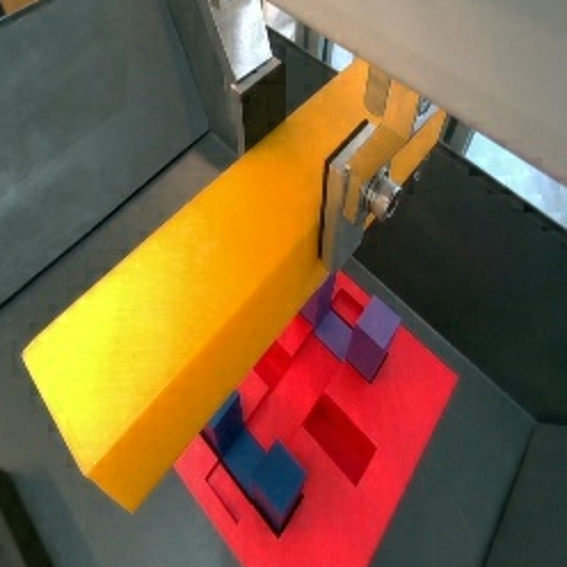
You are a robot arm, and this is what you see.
Q1. What depth would a depth sensor at the camera report for the spot at (412,376)? Roughly is fine. Don't use digits.
A1. fourteen inches

Q2. Estimate depth: the spot at (531,232). Roughly is fine. Don't use digits.
A2. thirteen inches

Q3. What is the depth value of the spot at (348,186)? Roughly is fine. Don't use digits.
A3. four inches

Q4. Looking from the camera, how much further away is the spot at (42,197) than the spot at (300,298)? Roughly is fine. Don't use digits.
A4. twelve inches

Q5. Taking depth into account, what's the distance between the spot at (46,165) and the spot at (531,232)? Roughly is fine. Don't use digits.
A5. twenty-two inches

Q6. Depth estimate for the spot at (254,62), please. Roughly is fine. Don't use digits.
A6. five inches

Q7. More than 10 inches between the camera and the spot at (46,165)? Write 1 for yes and 0 for no.
A7. 1

